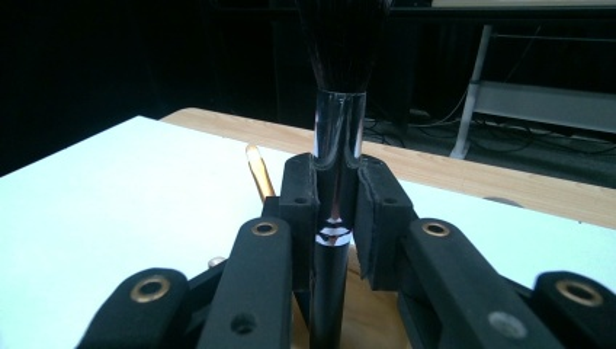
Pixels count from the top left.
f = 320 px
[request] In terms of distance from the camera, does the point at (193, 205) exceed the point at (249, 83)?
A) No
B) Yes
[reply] A
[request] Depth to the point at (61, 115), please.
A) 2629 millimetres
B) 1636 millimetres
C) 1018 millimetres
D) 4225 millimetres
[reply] C
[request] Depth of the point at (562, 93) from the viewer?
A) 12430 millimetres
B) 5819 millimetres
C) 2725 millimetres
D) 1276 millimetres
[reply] D
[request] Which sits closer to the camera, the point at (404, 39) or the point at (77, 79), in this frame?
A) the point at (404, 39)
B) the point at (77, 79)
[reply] B
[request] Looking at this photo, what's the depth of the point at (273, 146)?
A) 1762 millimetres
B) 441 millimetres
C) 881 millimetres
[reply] B
